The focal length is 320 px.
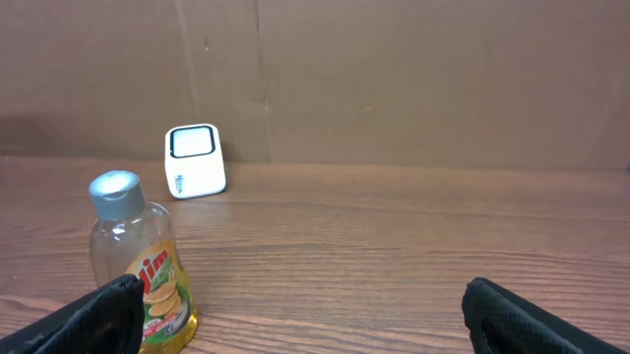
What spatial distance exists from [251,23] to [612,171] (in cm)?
69.8

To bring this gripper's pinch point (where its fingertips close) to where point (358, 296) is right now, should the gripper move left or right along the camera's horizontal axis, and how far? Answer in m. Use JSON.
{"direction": "right", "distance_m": 0.048}

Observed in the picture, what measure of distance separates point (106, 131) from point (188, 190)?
12.42 inches

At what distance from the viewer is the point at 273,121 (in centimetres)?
62.0

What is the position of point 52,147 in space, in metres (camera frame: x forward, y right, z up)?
(0.720, -0.591, 0.063)

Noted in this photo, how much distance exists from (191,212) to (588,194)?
0.625 meters

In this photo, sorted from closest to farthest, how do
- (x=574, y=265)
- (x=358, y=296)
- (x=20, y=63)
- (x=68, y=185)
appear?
(x=358, y=296) < (x=574, y=265) < (x=68, y=185) < (x=20, y=63)

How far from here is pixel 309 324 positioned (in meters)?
0.301

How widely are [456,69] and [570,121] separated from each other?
22.1cm

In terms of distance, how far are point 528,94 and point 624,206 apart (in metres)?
0.218

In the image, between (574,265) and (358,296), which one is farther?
(574,265)

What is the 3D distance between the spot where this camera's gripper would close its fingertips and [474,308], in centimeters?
4.7

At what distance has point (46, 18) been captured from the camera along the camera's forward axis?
0.595 m

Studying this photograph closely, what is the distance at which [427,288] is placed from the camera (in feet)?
1.103

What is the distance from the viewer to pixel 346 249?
39.8cm

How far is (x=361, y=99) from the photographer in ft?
1.901

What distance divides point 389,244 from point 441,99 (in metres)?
0.300

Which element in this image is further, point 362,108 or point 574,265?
point 362,108

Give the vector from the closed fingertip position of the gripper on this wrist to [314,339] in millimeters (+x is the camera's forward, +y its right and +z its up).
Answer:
(191, 2, -113)

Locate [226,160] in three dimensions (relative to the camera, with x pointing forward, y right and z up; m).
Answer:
(0.670, -0.179, 0.031)

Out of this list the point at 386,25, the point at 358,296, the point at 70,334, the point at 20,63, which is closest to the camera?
the point at 70,334

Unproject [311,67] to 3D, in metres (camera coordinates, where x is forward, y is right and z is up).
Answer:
(0.566, -0.001, 0.193)

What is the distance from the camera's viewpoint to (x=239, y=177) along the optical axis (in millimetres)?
593

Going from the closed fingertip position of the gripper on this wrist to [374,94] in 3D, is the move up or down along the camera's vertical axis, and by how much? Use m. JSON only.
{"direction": "up", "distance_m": 0.180}

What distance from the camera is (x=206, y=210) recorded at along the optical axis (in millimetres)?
490

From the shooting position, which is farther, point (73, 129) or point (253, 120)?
point (73, 129)

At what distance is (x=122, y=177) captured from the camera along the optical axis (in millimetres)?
220
